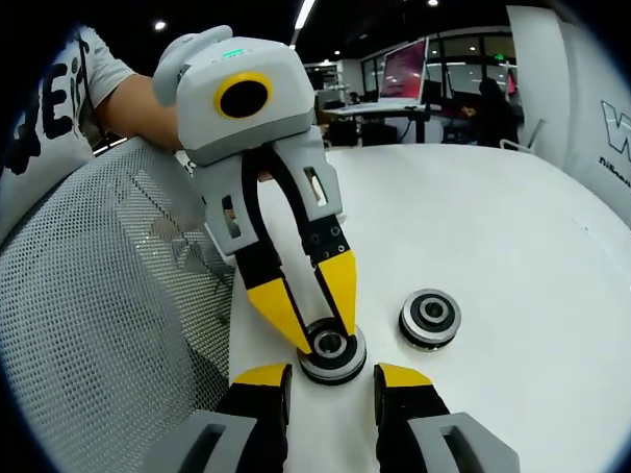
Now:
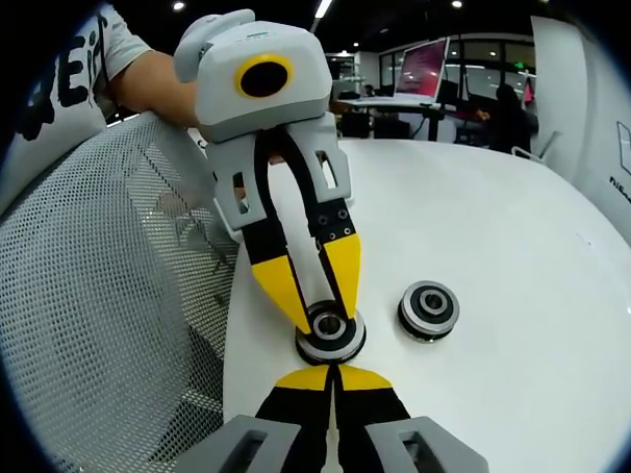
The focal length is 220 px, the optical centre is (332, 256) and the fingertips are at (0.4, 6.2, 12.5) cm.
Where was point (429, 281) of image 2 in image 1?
[428, 289]
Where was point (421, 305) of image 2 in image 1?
[421, 315]
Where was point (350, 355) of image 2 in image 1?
[353, 372]
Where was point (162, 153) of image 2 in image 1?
[152, 178]
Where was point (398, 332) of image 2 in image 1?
[400, 343]
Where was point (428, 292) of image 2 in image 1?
[428, 300]
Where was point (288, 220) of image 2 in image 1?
[282, 239]
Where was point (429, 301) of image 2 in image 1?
[429, 310]
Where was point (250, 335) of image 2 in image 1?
[253, 359]
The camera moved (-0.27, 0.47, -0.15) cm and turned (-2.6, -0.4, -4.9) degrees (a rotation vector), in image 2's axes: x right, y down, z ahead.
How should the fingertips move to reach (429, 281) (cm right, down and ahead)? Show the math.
Match in image 1: (428, 289)
Lens distortion: small
Corrected for the turn = (428, 289) rotated by (2.6, 0.4, 4.9) degrees = (426, 287)
Parallax in y = 287 - 281 = 6 px, too small to triangulate
Depth by eye ≈ 14.8 cm
Right of the camera ≈ 7.0 cm
Down from the camera ≈ 1.8 cm
Offset = (right, down, depth) - fingertips = (7.0, 1.8, 14.8) - (0.4, 6.2, 12.5) = (6.6, -4.4, 2.3) cm
If I closed now, would that point be between the fingertips? no
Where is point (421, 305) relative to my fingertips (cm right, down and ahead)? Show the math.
Match in image 1: (421, 315)
Lens distortion: small
Corrected for the turn = (421, 315) rotated by (2.6, 0.4, 4.9) degrees = (417, 312)
Parallax in y = 312 - 305 = 7 px, too small to triangulate
Depth by eye ≈ 13.1 cm
Right of the camera ≈ 5.7 cm
Down from the camera ≈ 3.1 cm
Offset = (right, down, depth) - fingertips = (5.7, 3.1, 13.1) - (0.4, 6.2, 12.5) = (5.3, -3.1, 0.6) cm
If I closed now, would that point be between the fingertips? no
